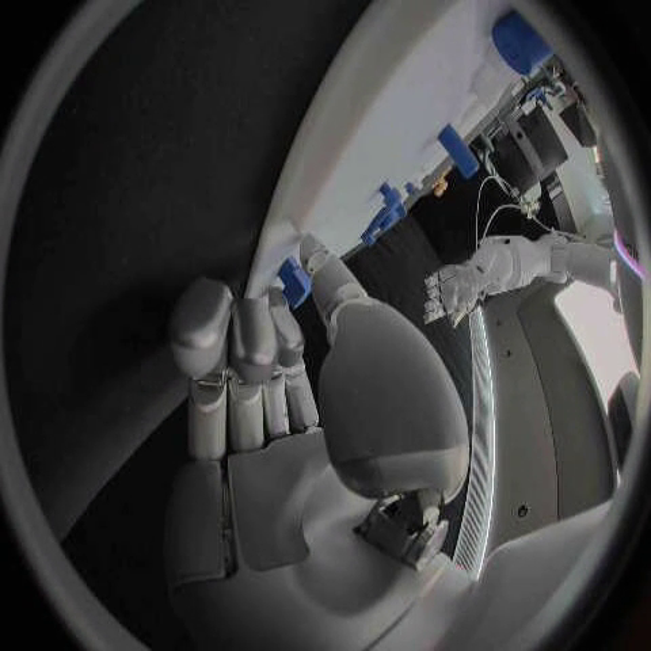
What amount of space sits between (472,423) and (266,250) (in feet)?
6.157

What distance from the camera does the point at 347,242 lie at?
9.43 inches

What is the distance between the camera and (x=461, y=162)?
84 millimetres

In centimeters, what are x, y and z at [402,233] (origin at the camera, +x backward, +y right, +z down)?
(-166.8, 83.2, -74.3)

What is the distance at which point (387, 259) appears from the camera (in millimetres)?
1278

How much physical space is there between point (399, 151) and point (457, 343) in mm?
1947

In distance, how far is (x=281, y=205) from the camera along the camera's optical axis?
2.82 inches

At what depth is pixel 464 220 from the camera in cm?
188.4

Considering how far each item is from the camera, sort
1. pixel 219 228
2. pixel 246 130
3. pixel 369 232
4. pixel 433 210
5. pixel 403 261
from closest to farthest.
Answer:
1. pixel 246 130
2. pixel 219 228
3. pixel 369 232
4. pixel 403 261
5. pixel 433 210

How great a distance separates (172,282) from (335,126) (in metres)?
0.077

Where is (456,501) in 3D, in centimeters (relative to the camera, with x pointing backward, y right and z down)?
(-72.7, 83.3, 86.7)

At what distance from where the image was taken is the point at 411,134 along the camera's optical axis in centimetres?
6.8

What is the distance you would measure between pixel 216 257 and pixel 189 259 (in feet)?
0.044

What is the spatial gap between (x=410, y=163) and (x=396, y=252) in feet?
4.792

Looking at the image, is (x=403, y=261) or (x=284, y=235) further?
(x=403, y=261)

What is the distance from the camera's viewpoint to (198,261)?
6.5cm

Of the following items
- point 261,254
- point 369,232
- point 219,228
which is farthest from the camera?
point 369,232

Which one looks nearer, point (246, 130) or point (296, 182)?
point (246, 130)

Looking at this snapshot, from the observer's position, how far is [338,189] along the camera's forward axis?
0.226 ft

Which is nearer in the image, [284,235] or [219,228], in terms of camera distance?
[219,228]

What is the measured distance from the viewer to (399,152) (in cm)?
8.0

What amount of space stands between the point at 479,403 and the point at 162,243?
2.067 m

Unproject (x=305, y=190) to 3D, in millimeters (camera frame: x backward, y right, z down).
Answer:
(-64, -6, -42)
